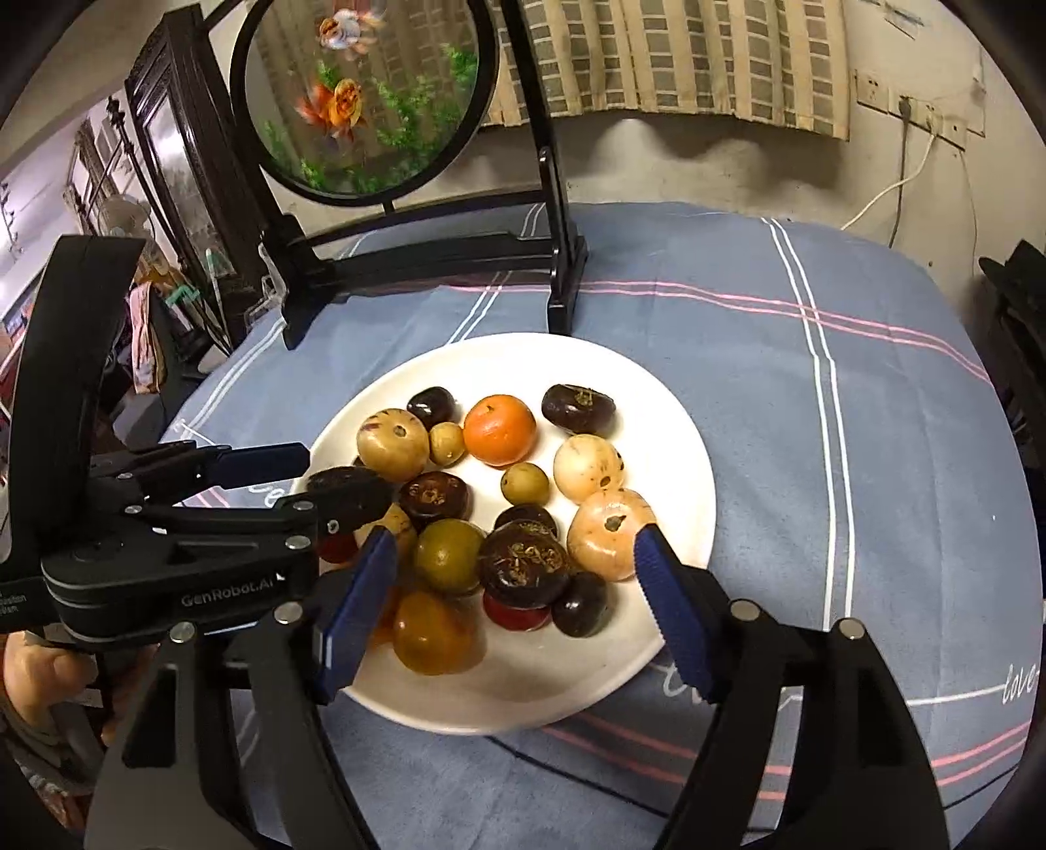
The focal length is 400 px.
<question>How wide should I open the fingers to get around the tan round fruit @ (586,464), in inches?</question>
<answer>1.4in.</answer>
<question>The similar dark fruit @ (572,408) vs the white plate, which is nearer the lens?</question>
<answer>The white plate.</answer>
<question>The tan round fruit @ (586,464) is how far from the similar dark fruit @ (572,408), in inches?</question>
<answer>1.5in.</answer>
